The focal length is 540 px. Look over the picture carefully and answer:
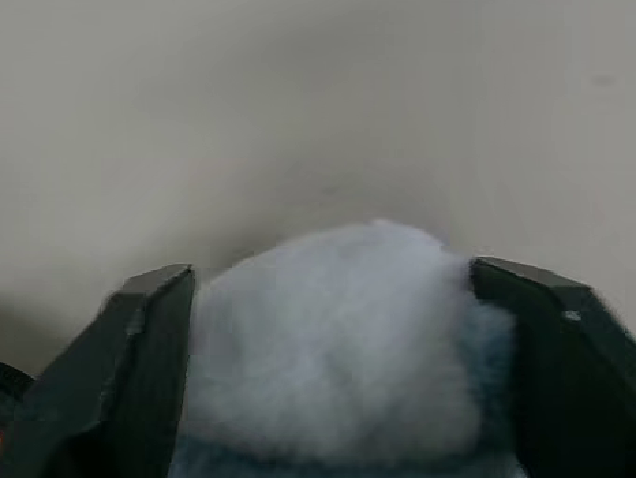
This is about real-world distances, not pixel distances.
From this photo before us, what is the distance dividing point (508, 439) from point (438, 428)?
0.010 metres

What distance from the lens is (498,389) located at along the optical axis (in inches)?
3.40

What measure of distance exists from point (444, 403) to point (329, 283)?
1.02 inches

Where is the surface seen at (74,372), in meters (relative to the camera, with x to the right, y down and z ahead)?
(-0.029, 0.016, 0.062)

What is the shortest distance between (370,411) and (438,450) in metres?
0.011

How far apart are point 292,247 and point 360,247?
0.040 ft

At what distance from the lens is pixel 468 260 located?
0.102 m

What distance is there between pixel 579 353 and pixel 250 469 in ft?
0.167

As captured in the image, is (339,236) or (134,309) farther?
(339,236)

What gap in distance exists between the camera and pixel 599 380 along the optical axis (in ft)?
0.225

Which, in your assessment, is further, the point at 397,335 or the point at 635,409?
the point at 397,335

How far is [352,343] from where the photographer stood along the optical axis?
8.9 cm

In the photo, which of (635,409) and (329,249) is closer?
(635,409)

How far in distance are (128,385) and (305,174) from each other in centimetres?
7.9

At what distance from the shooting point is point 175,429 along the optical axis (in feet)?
0.273

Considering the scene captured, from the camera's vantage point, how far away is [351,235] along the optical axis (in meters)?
0.098

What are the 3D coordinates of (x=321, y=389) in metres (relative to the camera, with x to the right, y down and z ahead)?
(0.000, 0.024, 0.087)

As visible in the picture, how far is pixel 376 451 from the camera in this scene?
85 millimetres

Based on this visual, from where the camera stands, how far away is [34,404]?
5.8 centimetres

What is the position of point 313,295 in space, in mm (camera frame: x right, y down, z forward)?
(-1, 10, 92)

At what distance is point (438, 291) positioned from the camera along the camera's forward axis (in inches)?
3.66
